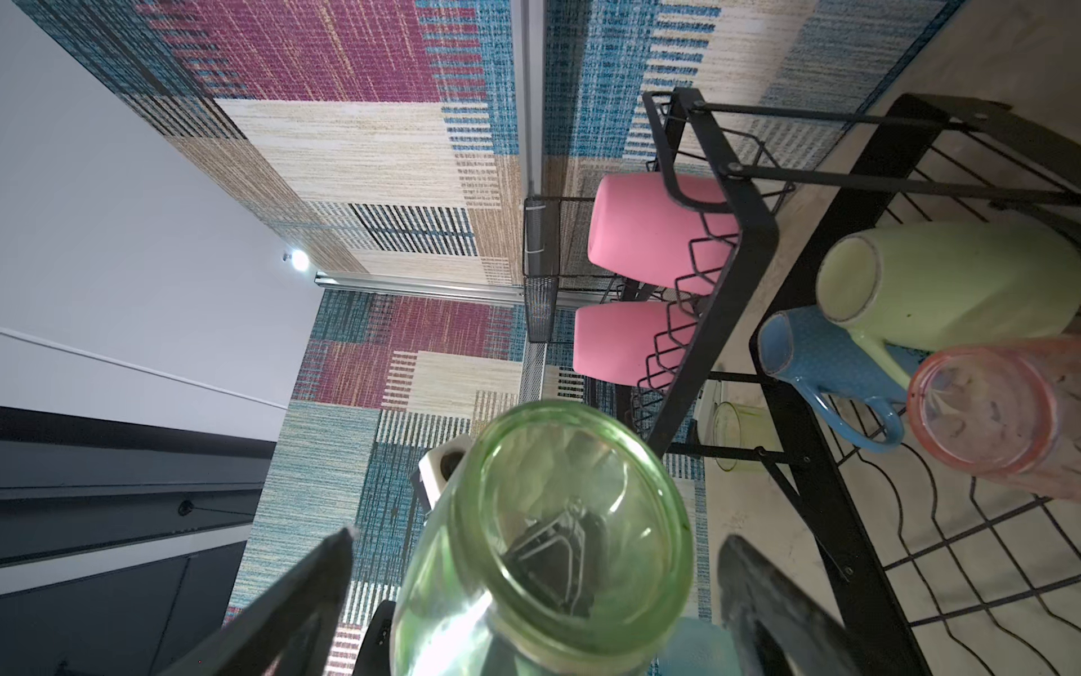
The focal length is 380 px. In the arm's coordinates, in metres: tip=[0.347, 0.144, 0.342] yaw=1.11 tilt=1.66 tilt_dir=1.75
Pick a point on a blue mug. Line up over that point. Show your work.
Blue mug: pixel (808, 353)
Going straight down, the gripper lands at: (679, 573)
Offset right in the picture ≈ 0.162 m
Offset up in the picture ≈ 0.184 m
Picture right, in the arm's axes = (cos(yaw), sin(yaw)) = (cos(1.11), sin(1.11)) = (0.445, 0.896)
Picture up, in the arm's axes = (-sin(yaw), cos(yaw)) = (-0.896, 0.445)
Move = offset right · picture right + offset up · picture up = 0.162 · (0.445, 0.896) + 0.184 · (-0.896, 0.445) = (-0.093, 0.227) m
Goal = tip + move = (0.347, 0.144) + (-0.093, 0.227) = (0.254, 0.371) m
Length of the move = √((-0.093)² + 0.227²) = 0.245 m
Lined up before moving (within 0.02 m)? 0.245 ≥ 0.02, so no
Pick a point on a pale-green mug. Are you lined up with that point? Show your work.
Pale-green mug: pixel (932, 287)
Going straight down, the gripper lands at: (679, 573)
Offset right in the picture ≈ 0.158 m
Offset up in the picture ≈ 0.084 m
Picture right, in the arm's axes = (cos(yaw), sin(yaw)) = (cos(1.11), sin(1.11)) = (0.445, 0.896)
Picture up, in the arm's axes = (-sin(yaw), cos(yaw)) = (-0.896, 0.445)
Move = offset right · picture right + offset up · picture up = 0.158 · (0.445, 0.896) + 0.084 · (-0.896, 0.445) = (-0.005, 0.179) m
Goal = tip + move = (0.347, 0.144) + (-0.005, 0.179) = (0.342, 0.323) m
Length of the move = √((-0.005)² + 0.179²) = 0.179 m
Lined up (within 0.02 m)? 0.179 ≥ 0.02, so no
